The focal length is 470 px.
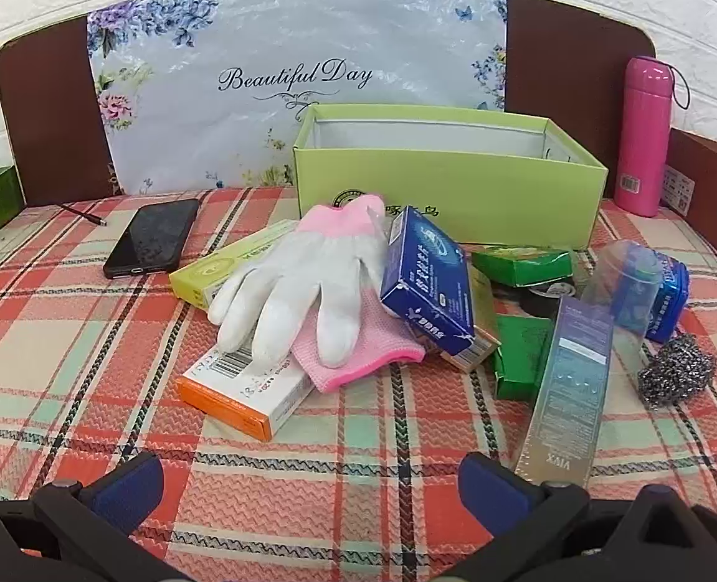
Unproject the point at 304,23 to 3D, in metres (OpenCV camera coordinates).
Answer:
(-0.051, -0.297, 0.448)

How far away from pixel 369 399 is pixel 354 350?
0.100 ft

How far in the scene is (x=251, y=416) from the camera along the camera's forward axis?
0.233m

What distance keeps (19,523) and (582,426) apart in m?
0.241

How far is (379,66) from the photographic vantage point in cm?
47.7

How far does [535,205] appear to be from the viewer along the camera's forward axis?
38.9 centimetres

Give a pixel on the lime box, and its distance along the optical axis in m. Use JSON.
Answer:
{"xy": [448, 189], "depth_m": 0.387}

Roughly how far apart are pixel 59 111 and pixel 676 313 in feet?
2.294

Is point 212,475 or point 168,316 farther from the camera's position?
point 168,316

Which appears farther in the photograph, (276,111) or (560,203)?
(276,111)

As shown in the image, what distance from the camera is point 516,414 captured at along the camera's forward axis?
26.0 cm

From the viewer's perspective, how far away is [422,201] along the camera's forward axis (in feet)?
1.291

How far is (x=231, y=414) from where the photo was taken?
0.240 metres

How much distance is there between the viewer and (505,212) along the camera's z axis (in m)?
0.396

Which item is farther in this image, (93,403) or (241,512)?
(93,403)

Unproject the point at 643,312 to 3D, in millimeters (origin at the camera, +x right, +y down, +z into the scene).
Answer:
(206, 9, 288)

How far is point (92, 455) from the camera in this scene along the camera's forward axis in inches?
8.70

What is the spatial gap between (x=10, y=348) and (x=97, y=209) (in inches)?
10.26
